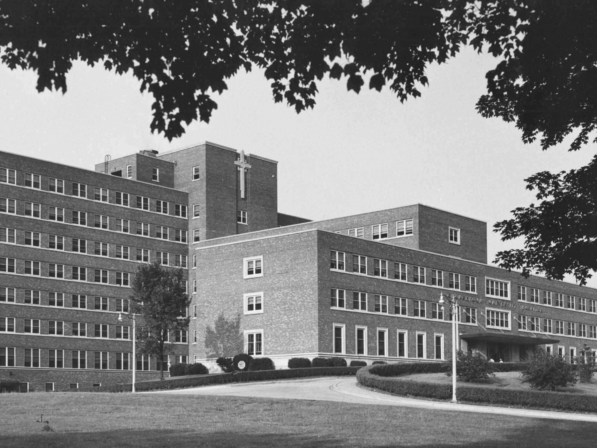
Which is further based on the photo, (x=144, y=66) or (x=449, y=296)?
(x=449, y=296)

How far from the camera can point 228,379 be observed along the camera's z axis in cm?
5530

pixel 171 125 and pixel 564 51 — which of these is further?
pixel 564 51

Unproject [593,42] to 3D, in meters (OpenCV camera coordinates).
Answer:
(6.37, -3.91, 18.86)

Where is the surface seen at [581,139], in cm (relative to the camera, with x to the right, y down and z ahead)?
(697, -207, 2152)

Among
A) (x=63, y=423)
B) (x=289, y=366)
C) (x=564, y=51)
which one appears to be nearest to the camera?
(x=564, y=51)

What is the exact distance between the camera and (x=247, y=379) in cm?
5636

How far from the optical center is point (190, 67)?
15078 millimetres

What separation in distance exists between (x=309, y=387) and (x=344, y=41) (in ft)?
116

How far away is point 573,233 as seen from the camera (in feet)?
69.9

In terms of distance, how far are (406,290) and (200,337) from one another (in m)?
18.9

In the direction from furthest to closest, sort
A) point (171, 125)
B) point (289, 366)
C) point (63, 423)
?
point (289, 366) > point (63, 423) > point (171, 125)

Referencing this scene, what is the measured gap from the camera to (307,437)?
22.9 metres

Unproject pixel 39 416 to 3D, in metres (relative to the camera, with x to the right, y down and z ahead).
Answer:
(-8.46, 6.30, 28.57)

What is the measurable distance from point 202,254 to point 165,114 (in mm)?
64729

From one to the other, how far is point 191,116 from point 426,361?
201ft

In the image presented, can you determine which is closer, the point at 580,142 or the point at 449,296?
the point at 580,142

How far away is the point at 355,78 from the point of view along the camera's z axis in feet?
49.3

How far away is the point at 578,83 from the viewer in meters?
19.5

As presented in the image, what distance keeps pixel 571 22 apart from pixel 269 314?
5621 cm

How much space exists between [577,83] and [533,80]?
4.12 feet

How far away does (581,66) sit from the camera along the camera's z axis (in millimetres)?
19469

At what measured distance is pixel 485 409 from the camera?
121 ft
